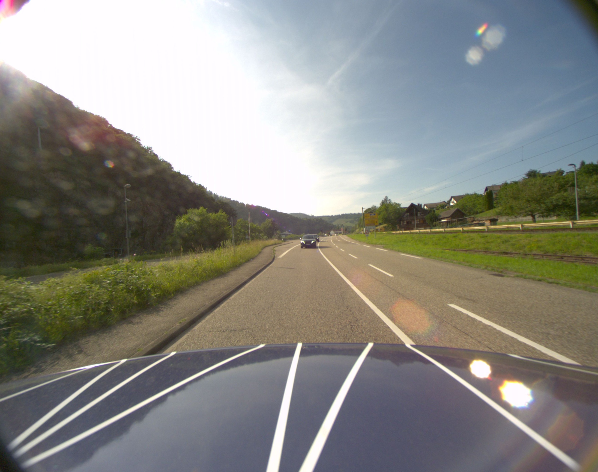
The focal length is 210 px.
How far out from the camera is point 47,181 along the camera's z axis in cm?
6104

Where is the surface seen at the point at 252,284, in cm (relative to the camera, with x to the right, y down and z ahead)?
(-171, 165, 758)

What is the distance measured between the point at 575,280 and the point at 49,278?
1006 inches

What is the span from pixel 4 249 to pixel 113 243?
21.6 metres

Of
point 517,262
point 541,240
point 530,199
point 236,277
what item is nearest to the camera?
point 236,277

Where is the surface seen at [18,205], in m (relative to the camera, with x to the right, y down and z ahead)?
(-75.04, -8.66, 55.84)

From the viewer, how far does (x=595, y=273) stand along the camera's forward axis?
269 inches

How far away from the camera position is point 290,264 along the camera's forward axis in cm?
1216

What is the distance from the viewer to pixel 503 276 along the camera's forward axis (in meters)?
7.36

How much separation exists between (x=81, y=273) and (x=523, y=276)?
25306 mm

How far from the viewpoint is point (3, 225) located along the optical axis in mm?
50732

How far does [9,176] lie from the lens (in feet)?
183

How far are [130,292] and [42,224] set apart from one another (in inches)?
3431

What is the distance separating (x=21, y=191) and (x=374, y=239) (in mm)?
90863

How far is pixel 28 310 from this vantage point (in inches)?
128

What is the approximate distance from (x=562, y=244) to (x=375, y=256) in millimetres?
9247

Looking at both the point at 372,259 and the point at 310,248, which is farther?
the point at 310,248

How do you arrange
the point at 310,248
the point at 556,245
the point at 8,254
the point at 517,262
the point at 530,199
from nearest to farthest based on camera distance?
the point at 517,262
the point at 556,245
the point at 310,248
the point at 530,199
the point at 8,254

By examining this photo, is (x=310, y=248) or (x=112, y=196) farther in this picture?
(x=112, y=196)

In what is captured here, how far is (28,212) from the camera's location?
5728cm

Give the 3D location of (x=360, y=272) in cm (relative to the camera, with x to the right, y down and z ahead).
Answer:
(257, 148, 904)

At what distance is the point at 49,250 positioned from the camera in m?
57.1

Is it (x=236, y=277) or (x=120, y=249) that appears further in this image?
(x=120, y=249)
